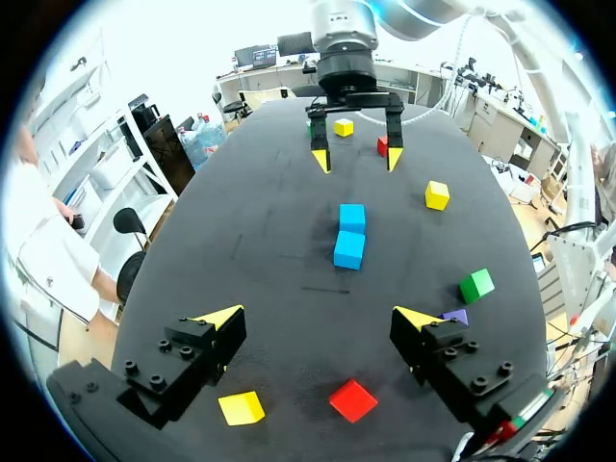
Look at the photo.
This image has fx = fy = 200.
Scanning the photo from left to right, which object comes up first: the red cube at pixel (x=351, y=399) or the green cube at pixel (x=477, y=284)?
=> the red cube
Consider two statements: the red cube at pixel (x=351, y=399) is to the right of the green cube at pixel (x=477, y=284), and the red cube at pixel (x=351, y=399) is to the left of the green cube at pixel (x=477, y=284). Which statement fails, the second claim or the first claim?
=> the first claim
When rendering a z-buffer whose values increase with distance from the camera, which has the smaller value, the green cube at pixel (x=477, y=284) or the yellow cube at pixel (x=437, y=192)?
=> the green cube
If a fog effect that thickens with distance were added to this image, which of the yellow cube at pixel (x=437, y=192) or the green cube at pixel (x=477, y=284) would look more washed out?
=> the yellow cube
